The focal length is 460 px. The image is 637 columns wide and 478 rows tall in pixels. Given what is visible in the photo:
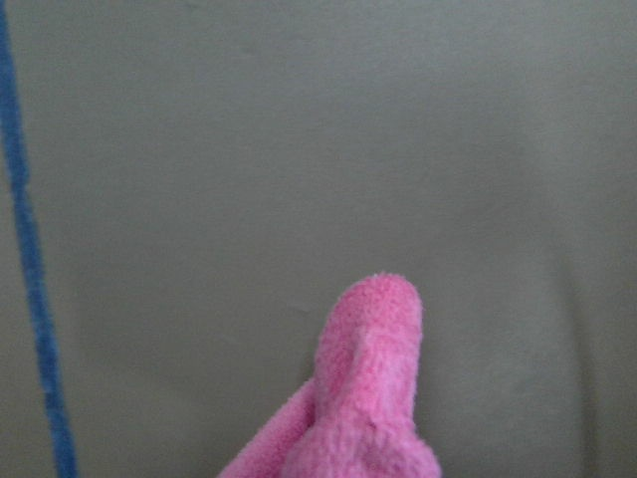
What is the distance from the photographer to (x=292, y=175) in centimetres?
18.0

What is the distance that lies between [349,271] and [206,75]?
0.095m

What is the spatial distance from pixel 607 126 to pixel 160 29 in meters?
0.174

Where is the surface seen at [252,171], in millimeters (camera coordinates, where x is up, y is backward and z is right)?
(26, -180, -26)

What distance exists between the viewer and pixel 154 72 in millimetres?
180

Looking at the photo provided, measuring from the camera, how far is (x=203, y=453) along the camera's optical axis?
18.9cm

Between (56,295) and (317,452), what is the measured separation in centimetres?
14.1

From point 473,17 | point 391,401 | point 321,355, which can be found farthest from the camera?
point 473,17

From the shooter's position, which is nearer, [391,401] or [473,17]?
[391,401]

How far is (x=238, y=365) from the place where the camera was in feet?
0.609

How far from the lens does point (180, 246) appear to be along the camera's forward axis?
18.4 centimetres

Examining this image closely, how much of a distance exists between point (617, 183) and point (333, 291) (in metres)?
0.115

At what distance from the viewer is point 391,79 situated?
17.5 cm

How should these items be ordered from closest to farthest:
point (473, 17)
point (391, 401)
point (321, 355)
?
point (391, 401)
point (321, 355)
point (473, 17)

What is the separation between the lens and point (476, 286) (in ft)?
0.584

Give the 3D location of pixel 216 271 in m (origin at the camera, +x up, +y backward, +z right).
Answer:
(-0.014, -0.184, -0.041)

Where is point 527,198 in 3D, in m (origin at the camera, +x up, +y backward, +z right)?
(0.015, -0.175, 0.079)

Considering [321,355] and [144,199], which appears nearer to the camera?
[321,355]

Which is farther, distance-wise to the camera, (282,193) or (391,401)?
(282,193)

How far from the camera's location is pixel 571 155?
17.3 centimetres

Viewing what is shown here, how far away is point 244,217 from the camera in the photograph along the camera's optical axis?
0.182 m

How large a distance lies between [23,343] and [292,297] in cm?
11.4
